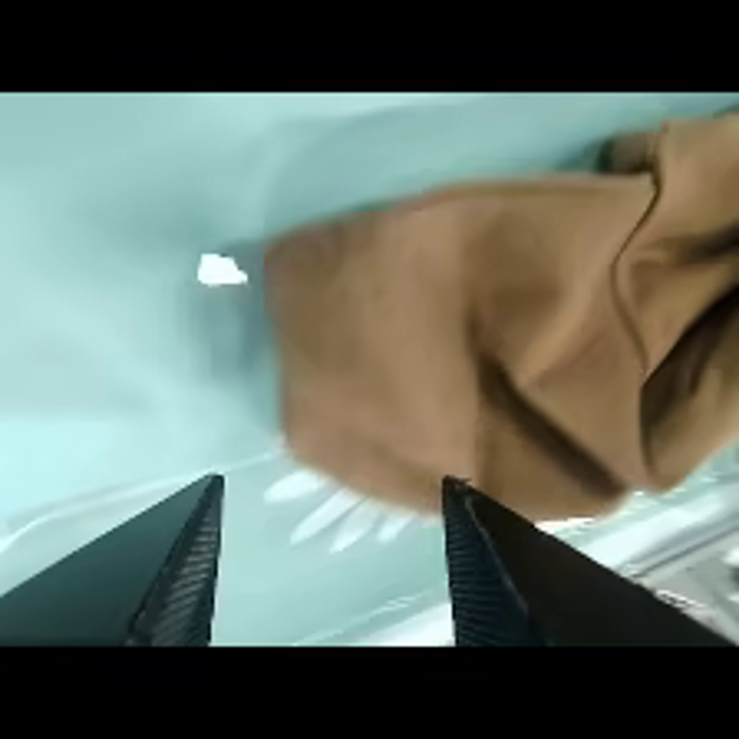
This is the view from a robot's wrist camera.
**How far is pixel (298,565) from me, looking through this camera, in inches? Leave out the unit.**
10.6

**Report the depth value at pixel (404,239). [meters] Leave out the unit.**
0.186

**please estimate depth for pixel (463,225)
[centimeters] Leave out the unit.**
19.8

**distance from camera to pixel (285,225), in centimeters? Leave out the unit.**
16.8

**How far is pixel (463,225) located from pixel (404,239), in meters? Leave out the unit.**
0.021

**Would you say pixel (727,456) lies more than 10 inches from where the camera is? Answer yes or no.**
yes

